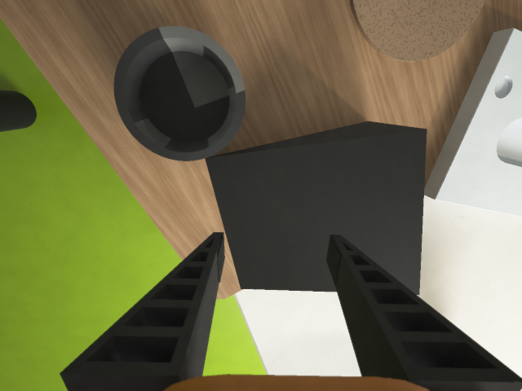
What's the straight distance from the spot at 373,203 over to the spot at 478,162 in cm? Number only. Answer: 11.3
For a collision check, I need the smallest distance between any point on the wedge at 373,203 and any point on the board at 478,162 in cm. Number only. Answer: 4.7
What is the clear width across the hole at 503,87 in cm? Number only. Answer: 1.5
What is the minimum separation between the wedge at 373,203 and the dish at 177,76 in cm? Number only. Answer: 0.8
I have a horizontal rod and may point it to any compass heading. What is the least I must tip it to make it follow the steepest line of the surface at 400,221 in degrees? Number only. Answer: 25
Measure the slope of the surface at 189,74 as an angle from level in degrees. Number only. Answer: 0
